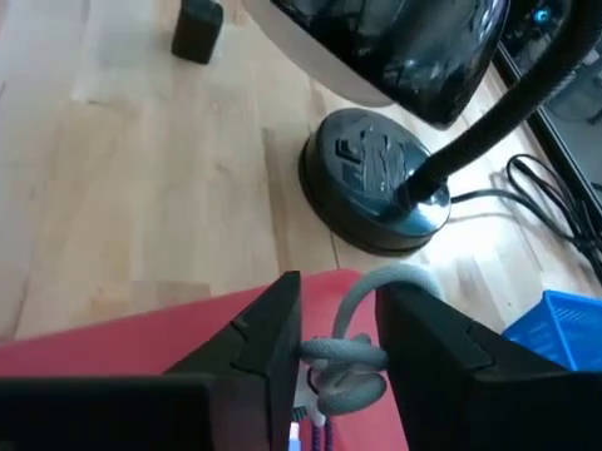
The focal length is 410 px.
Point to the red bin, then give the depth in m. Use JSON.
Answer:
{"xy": [97, 345], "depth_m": 0.172}

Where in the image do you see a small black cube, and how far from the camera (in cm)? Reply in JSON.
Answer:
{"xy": [197, 29], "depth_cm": 30.5}

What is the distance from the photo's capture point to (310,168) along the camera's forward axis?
0.987 ft

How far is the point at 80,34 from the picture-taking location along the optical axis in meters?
0.29

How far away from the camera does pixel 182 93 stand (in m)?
0.30

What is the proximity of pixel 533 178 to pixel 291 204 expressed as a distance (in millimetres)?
326

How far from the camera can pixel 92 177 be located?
0.785 ft

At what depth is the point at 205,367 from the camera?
0.06m

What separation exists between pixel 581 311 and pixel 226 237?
0.27 m

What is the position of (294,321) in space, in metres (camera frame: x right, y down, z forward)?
(-0.001, 0.019, 0.083)

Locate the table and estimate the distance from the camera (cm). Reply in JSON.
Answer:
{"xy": [97, 188], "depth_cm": 23.7}

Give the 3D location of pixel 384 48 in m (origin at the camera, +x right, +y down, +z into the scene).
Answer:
(0.030, -0.063, 0.144)

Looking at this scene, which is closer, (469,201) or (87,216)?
(87,216)

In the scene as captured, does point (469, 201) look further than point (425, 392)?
Yes

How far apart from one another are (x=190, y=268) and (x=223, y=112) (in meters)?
0.14

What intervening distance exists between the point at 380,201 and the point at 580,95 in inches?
143.86

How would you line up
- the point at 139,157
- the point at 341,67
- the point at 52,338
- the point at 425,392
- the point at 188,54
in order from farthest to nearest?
the point at 188,54 > the point at 139,157 > the point at 52,338 > the point at 341,67 > the point at 425,392

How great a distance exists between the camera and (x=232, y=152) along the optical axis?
297mm

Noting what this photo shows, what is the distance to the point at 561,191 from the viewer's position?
0.48 m

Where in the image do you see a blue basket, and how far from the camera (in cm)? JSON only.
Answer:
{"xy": [598, 338], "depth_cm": 33.2}

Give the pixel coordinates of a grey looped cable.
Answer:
(346,363)

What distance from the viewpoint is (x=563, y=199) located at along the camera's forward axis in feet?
1.53
